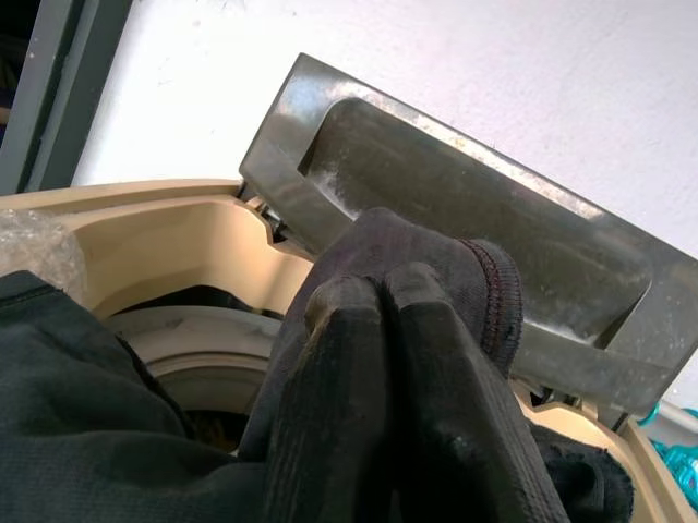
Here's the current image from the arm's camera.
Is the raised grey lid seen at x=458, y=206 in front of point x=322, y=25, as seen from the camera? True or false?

True

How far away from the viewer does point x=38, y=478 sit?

About 86 millimeters

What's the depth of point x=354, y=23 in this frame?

About 579 millimeters

